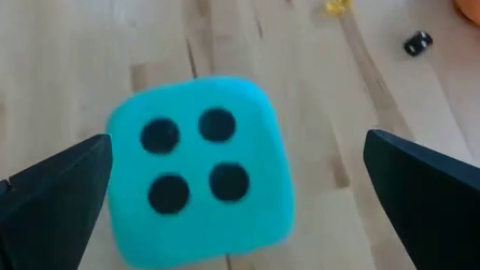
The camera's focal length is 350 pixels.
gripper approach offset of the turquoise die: 1 inch
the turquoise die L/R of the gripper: left
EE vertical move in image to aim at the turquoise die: down
